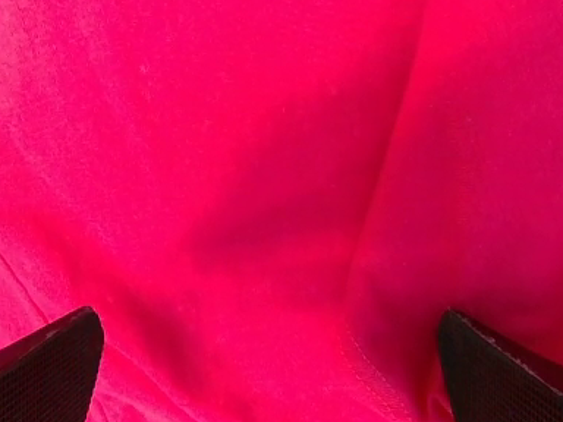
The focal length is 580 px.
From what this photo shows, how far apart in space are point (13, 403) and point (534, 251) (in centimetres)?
12.0

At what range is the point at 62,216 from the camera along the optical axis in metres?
0.167

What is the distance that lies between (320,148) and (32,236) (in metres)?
0.091

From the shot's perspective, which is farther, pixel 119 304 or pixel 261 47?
pixel 119 304

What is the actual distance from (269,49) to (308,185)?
0.115 feet

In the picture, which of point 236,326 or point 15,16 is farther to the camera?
point 236,326

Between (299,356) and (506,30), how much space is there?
0.341 feet

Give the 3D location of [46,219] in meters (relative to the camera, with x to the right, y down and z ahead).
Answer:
(-0.069, 0.002, 0.168)

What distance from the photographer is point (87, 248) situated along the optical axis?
0.170m

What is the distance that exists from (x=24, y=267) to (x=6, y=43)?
67 mm

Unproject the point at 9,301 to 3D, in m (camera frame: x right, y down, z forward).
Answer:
(-0.089, 0.029, 0.184)

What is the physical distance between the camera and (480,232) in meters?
0.141

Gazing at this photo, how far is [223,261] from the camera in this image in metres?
0.164

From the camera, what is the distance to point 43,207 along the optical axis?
0.167 meters

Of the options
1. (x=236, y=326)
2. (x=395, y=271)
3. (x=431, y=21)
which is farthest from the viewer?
(x=236, y=326)

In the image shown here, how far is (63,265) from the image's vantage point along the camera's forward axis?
17.3cm

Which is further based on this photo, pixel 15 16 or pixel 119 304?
pixel 119 304

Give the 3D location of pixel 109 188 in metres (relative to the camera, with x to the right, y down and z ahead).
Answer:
(-0.048, -0.006, 0.161)

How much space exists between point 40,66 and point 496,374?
131 millimetres

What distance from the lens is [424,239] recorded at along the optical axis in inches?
5.71

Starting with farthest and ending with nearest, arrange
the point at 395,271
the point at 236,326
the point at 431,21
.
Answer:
1. the point at 236,326
2. the point at 395,271
3. the point at 431,21

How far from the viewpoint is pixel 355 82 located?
13.8cm

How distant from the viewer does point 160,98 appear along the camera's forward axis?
0.148 m
